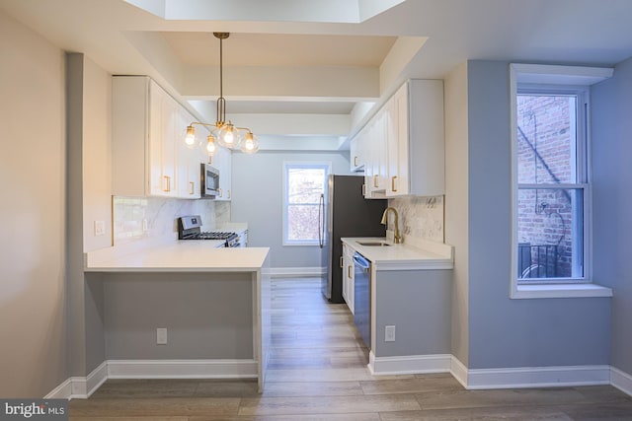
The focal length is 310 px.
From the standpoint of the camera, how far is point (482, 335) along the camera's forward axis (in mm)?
2262

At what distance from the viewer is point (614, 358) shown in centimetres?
229

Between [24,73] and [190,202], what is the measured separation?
2.57 metres

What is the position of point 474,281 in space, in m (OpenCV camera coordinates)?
(1.15, 0.51, 2.26)

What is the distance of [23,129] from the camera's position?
5.79 feet

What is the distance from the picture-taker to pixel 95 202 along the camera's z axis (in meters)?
2.22

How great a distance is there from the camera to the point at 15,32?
67.6 inches

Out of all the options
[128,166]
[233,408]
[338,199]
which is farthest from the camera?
[338,199]

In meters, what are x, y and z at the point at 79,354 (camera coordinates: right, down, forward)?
(-1.61, 0.98, 2.12)

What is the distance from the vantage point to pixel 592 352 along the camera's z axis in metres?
2.31

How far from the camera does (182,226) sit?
3.76 meters

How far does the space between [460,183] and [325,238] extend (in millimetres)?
2705

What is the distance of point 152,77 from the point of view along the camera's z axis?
2496 mm

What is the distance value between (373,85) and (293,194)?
3283mm

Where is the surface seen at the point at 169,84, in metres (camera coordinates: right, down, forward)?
(-1.24, -1.07, 2.63)

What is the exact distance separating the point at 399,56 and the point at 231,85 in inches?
59.4

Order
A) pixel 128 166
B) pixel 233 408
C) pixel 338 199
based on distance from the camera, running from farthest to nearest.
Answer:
pixel 338 199 > pixel 128 166 > pixel 233 408

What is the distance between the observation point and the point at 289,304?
4.19 meters

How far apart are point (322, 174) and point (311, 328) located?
10.9 ft

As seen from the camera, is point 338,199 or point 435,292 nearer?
point 435,292

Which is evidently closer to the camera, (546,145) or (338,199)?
(546,145)

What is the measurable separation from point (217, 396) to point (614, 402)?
2.69m

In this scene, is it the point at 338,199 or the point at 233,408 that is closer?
the point at 233,408
